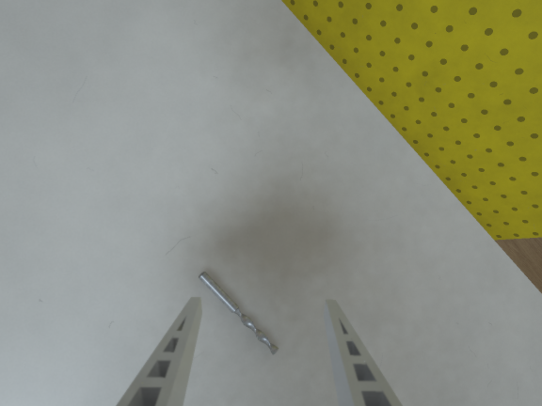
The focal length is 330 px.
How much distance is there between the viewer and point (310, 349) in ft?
0.625

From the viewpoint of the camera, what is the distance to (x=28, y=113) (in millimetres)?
157

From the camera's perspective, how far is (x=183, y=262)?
17.2 cm

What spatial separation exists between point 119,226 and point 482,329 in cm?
26.2

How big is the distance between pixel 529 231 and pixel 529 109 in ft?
0.958

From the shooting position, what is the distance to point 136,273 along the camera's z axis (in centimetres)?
16.3

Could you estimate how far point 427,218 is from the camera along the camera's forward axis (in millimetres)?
241

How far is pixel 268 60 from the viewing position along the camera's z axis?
21.2 centimetres

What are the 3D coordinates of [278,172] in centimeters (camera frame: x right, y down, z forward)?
(0.5, -1.9, 20.2)

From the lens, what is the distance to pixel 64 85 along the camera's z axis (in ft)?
0.541

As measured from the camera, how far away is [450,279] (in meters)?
0.240

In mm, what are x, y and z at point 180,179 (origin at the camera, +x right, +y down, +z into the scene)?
(-50, -13, 179)

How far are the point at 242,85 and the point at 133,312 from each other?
0.144 meters

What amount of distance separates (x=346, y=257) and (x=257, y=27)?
0.525 ft

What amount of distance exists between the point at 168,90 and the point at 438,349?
0.798 feet

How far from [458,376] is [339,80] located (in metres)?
0.225

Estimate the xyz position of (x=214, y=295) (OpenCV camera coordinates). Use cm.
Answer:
(-3.1, 5.0, 17.5)

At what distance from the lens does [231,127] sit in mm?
195
